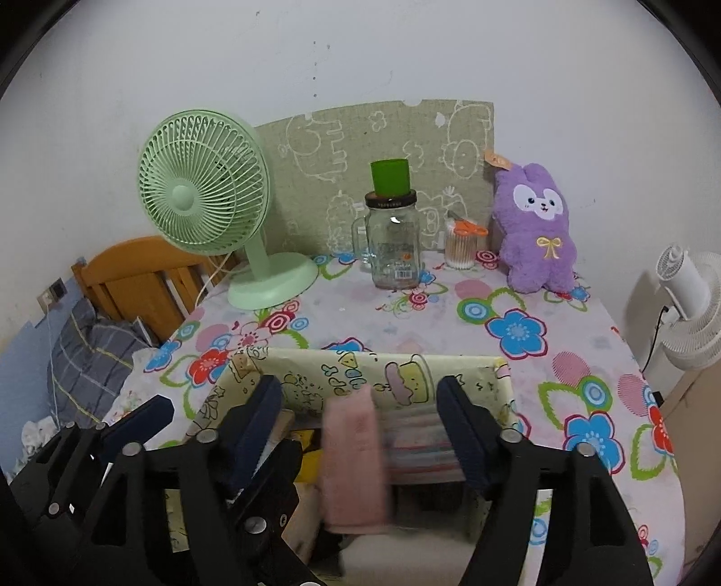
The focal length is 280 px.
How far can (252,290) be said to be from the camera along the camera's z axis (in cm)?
43.2

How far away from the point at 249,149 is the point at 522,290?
0.406 meters

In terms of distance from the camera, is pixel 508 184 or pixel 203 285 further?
pixel 203 285

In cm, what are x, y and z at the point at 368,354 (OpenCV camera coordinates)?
(0.7, 2.9, 17.8)

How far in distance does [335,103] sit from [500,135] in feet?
0.927

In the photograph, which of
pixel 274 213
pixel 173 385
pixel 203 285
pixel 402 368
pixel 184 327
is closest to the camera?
pixel 402 368

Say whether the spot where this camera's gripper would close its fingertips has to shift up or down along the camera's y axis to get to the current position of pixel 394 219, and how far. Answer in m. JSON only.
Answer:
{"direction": "up", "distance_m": 0.153}

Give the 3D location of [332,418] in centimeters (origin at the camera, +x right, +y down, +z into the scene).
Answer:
(-1.6, 6.7, 16.2)

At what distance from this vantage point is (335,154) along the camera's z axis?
0.434 meters

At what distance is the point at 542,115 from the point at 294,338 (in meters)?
0.544

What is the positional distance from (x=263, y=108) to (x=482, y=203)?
43.3 centimetres

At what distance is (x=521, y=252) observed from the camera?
1.132ft

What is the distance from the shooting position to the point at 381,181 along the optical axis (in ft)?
1.091

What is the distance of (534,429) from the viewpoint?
0.198 m

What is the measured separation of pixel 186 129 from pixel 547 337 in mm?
502

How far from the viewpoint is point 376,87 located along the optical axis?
34.8 cm

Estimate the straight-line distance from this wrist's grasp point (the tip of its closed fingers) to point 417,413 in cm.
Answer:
4.3

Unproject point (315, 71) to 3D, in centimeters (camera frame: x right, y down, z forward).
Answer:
(-7.3, -40.1, 33.9)

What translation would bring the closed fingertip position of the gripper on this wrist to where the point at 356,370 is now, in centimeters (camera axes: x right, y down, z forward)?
(-0.2, 0.5, 5.3)

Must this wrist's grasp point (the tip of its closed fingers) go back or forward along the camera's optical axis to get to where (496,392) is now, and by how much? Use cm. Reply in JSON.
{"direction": "forward", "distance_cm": 1.9}

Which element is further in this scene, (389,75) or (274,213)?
(274,213)

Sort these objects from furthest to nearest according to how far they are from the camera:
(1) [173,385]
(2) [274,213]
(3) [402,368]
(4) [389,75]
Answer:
(2) [274,213], (4) [389,75], (1) [173,385], (3) [402,368]

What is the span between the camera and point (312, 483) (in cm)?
14.5

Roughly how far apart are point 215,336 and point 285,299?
0.125 m

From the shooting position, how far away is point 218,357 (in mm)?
342

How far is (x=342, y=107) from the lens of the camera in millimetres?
377

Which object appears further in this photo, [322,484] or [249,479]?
[322,484]
